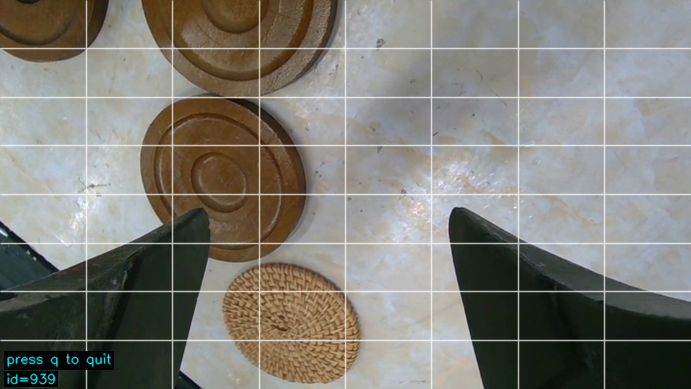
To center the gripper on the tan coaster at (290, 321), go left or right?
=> left
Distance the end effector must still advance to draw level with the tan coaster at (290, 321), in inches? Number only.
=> 0.8
